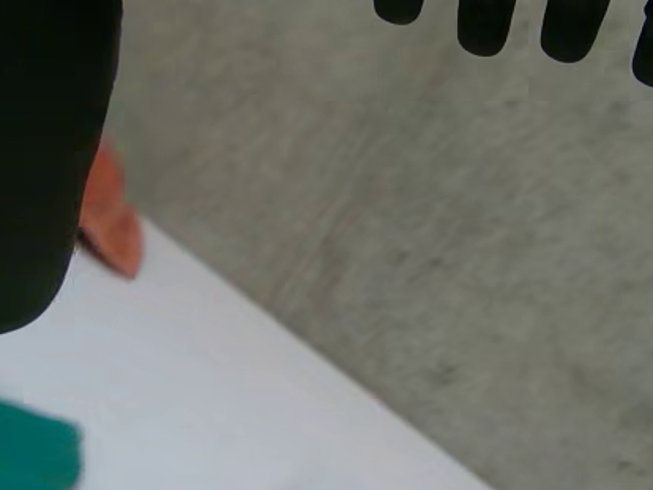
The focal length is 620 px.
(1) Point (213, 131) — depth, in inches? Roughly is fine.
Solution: I'd estimate 31 inches.
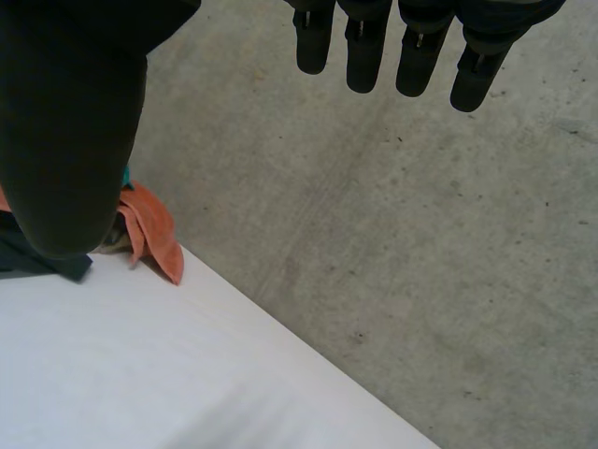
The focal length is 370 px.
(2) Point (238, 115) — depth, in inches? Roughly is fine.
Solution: I'd estimate 31 inches.
